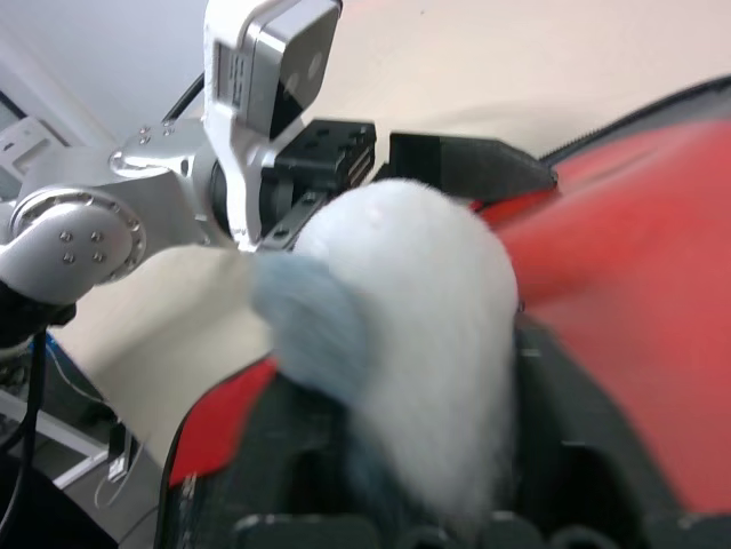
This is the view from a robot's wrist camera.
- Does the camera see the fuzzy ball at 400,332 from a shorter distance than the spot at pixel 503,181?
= yes
